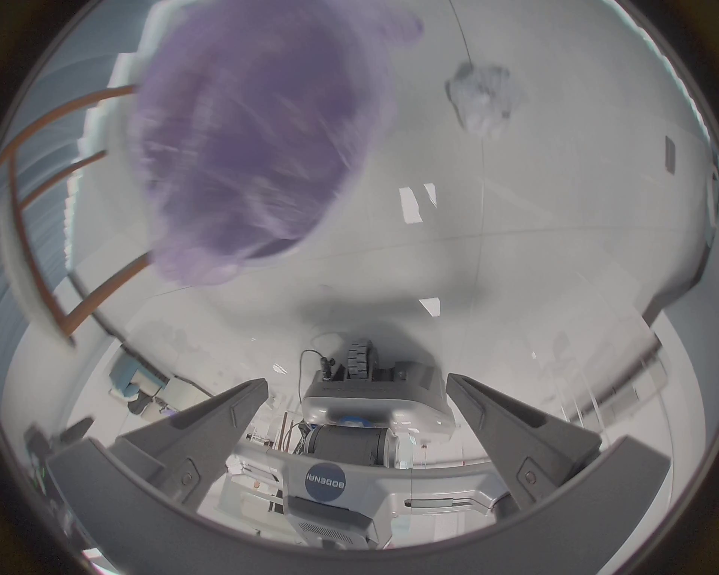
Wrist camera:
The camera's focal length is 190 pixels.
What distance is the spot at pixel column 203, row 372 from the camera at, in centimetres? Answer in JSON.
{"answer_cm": 129.3}
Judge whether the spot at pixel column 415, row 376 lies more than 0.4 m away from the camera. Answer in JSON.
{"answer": true}
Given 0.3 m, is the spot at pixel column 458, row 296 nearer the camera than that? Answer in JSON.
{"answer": false}
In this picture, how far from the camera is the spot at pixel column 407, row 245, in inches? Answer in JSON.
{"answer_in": 15.7}
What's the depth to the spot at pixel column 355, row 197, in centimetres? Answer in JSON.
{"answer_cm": 34.5}
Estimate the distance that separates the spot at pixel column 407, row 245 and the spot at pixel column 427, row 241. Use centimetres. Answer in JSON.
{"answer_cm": 4.3}
